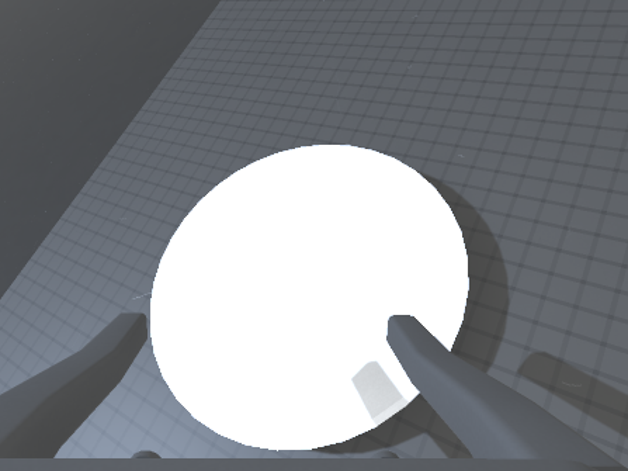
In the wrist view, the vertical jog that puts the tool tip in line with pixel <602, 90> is 82 mm up.
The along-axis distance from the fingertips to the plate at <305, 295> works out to 78 mm.
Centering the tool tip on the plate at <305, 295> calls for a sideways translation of 18 mm right.
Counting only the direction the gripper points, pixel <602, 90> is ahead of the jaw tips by 103 mm.
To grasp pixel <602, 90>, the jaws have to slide right.
